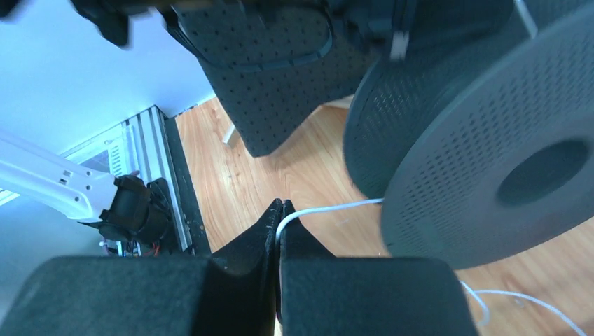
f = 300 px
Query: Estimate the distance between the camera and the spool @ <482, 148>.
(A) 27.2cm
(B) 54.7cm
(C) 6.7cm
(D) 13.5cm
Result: D
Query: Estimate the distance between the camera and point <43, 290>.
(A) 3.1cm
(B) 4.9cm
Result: A
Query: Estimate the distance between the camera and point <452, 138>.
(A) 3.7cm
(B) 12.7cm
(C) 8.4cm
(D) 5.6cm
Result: B
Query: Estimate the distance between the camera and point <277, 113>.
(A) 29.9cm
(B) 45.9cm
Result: B
